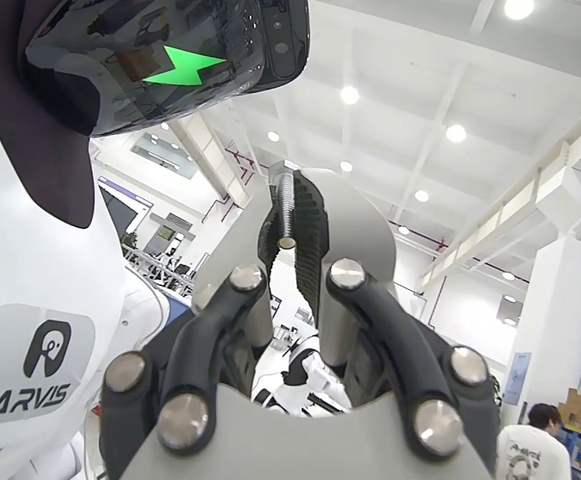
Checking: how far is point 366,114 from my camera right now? Approximately 536.3 cm.
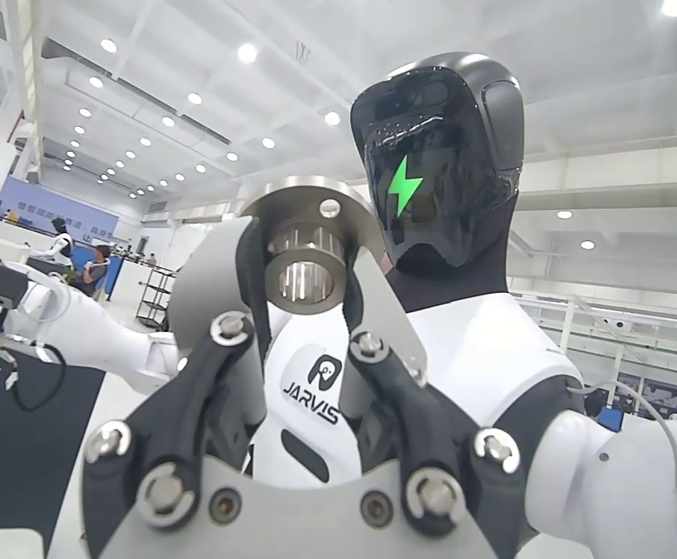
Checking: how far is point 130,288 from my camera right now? Approximately 595.3 cm.
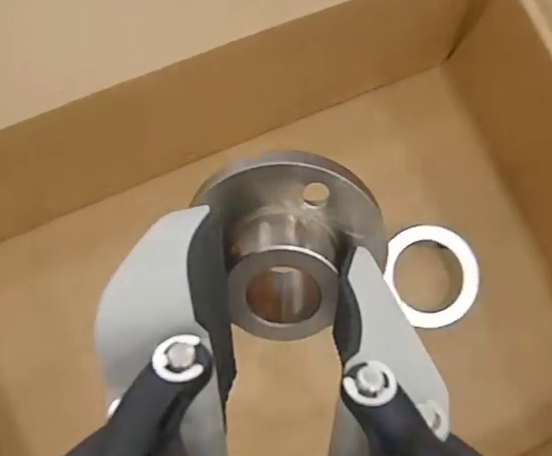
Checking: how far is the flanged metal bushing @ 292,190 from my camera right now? Approximately 12.2 cm.
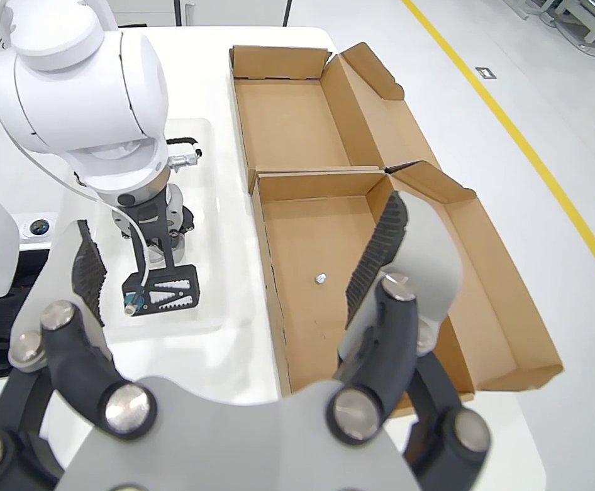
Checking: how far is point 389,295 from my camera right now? Approximately 8.3 cm.
